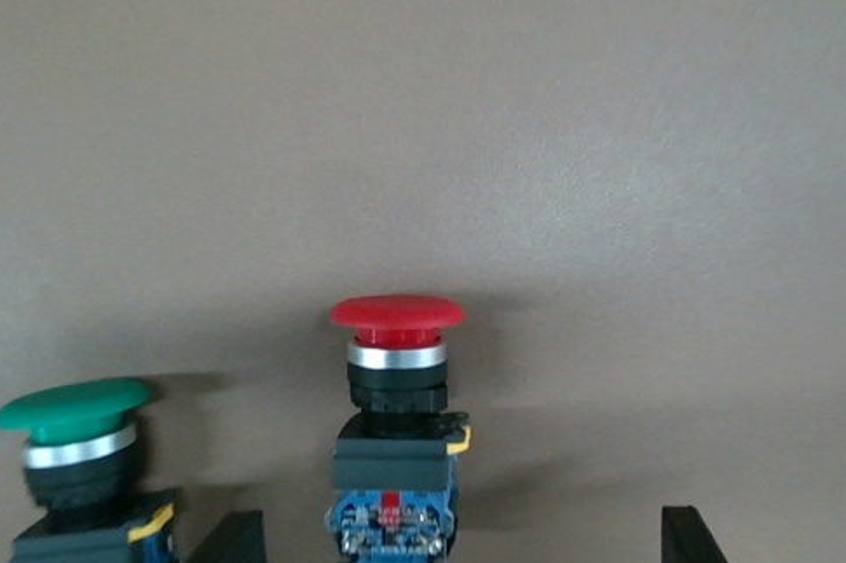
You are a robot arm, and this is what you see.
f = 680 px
1. Lateral offset, tool tip to the red button at (389, 321)? A rough figure will do.
left 2 centimeters
2. Going 2 centimeters along the direction the fingers point: short of the red button at (389, 321) still? Answer yes or no.
yes
3. To point directly at the red button at (389, 321), which way does the arm need to shift in the wrist camera view, upward or downward?
up
